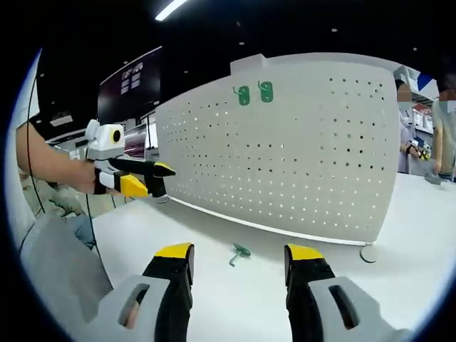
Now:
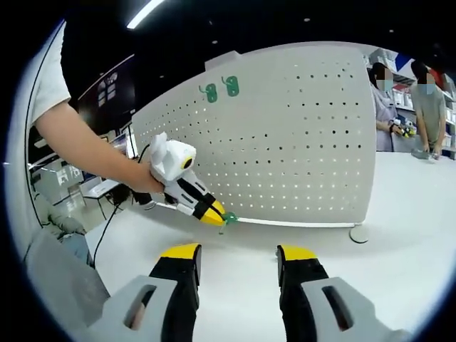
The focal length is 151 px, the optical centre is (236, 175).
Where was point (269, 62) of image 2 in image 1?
[304, 73]
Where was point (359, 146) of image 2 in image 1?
[380, 167]
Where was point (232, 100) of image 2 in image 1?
[264, 105]
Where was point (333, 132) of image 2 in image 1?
[358, 151]
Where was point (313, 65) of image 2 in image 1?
[348, 82]
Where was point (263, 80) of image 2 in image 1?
[296, 90]
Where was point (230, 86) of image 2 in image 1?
[264, 91]
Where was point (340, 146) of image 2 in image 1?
[360, 164]
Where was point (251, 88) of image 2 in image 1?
[284, 96]
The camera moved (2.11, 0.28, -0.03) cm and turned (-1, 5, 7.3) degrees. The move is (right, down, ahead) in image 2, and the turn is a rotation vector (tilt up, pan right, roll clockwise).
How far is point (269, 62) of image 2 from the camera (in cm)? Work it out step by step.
Same point in image 1: (304, 73)
Lens distortion: too large to triangulate
Depth ~ 22.0 cm
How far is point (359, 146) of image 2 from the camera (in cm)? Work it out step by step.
Same point in image 1: (380, 167)
Lens distortion: too large to triangulate
Depth ~ 20.4 cm
